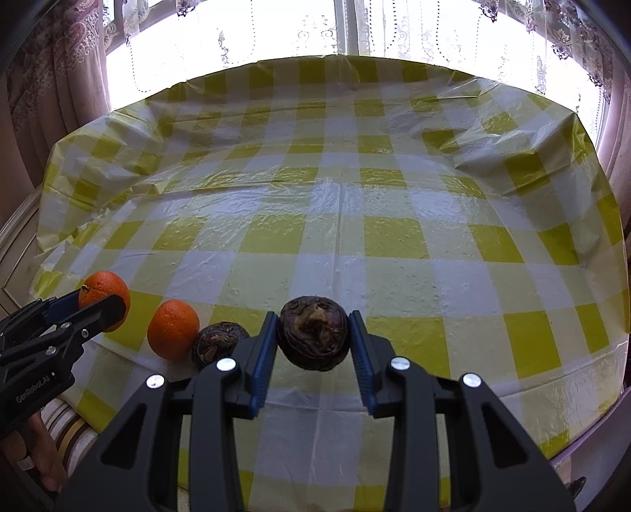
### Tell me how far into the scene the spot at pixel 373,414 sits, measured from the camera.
The depth is 6.5 centimeters.

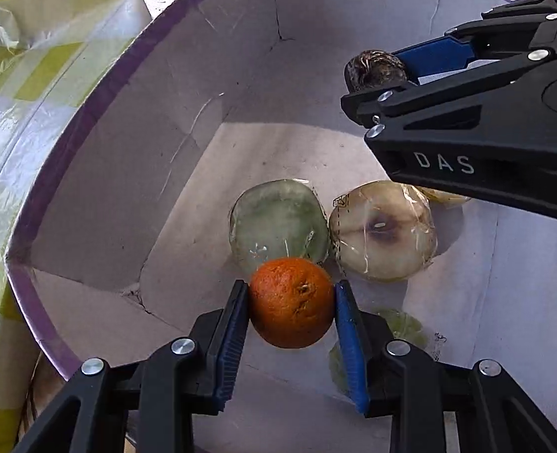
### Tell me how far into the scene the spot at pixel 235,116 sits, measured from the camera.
The depth is 24.9 centimeters.

